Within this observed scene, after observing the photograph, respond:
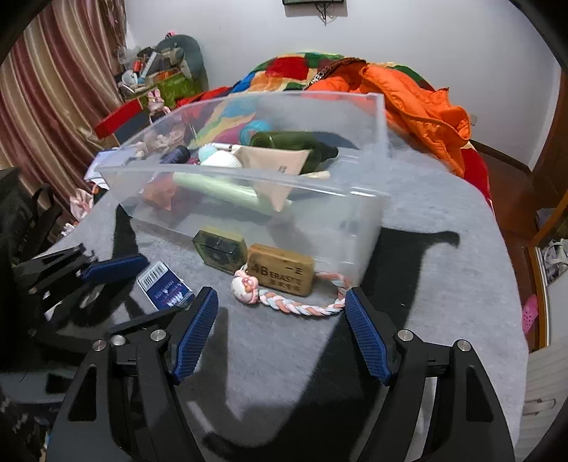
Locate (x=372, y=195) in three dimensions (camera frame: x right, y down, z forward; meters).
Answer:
(0.033, -0.015, 0.073)

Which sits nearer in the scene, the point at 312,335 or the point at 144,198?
the point at 312,335

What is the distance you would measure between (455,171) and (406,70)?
0.564 metres

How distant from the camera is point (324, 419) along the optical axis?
0.268 ft

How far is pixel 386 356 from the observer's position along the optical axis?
6.3cm

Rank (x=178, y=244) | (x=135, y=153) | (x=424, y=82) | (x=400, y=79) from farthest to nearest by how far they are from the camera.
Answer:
(x=424, y=82), (x=400, y=79), (x=135, y=153), (x=178, y=244)

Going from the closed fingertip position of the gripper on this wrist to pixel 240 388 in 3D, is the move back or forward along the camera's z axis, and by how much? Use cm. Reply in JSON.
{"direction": "back", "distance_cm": 3.2}

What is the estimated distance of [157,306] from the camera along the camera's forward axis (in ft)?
0.417

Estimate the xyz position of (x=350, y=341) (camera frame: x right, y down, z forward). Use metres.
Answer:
(0.040, 0.059, 0.109)

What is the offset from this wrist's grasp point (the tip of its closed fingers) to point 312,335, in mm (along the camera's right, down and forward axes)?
(17, 20, -15)

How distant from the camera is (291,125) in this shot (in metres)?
0.224

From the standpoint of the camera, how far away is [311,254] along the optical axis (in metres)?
0.122

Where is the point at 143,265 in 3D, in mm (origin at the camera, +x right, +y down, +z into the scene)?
(-111, 24, 154)

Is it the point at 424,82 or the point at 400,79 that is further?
the point at 424,82

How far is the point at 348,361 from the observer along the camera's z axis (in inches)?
4.00

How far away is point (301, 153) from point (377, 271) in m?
0.088

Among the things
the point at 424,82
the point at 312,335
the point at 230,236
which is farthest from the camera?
the point at 424,82

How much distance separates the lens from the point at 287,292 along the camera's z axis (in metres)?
0.135

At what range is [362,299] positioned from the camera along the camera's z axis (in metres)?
0.098

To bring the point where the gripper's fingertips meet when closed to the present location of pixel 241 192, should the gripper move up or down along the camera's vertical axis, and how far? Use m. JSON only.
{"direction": "up", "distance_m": 0.057}

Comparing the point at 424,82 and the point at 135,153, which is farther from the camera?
the point at 424,82

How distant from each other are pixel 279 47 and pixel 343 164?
1620 millimetres

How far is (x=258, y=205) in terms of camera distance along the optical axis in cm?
10.5

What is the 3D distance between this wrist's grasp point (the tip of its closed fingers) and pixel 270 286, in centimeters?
1.0

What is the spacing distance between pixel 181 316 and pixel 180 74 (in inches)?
75.42

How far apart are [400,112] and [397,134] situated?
0.041 meters

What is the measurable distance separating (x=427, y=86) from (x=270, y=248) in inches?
32.42
